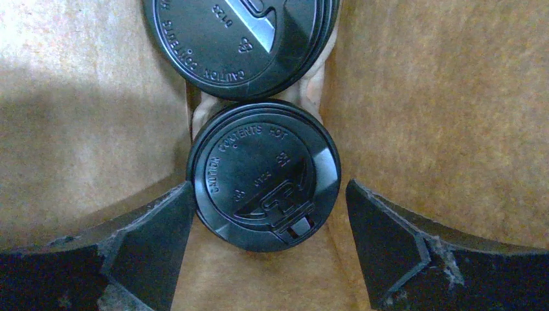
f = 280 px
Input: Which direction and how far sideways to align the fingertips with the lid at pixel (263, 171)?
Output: left 0.003 meters
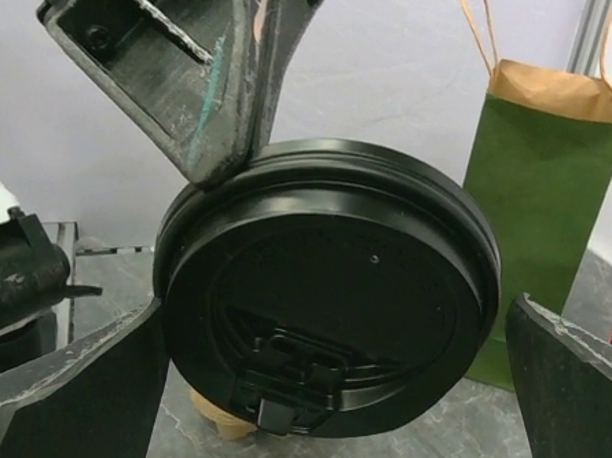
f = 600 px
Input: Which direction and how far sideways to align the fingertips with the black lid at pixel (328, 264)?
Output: left 0.002 meters
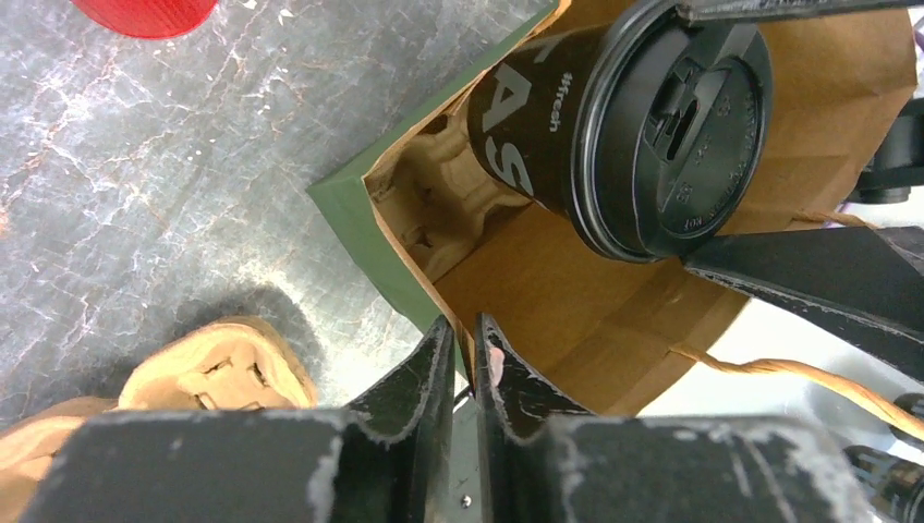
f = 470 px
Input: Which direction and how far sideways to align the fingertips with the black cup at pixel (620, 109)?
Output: right 0.045 meters
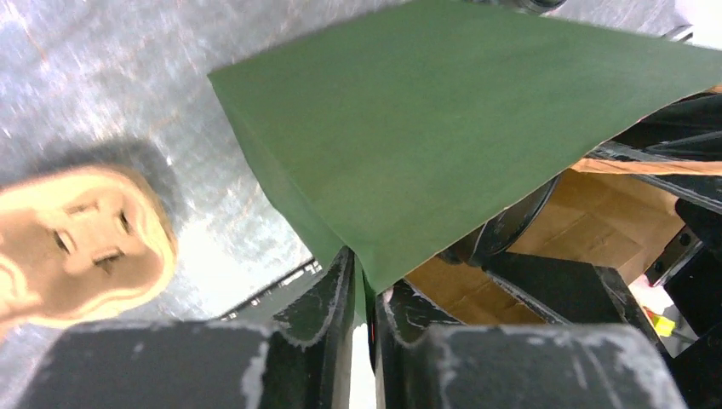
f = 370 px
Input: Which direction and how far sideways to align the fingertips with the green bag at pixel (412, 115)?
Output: right 0.024 meters
